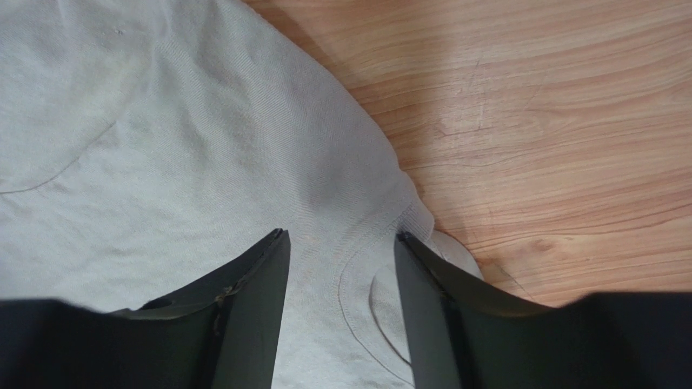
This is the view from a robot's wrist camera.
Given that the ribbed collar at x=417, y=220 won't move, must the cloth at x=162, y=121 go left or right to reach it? Right.
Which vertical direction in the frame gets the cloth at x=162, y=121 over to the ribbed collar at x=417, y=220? Down.
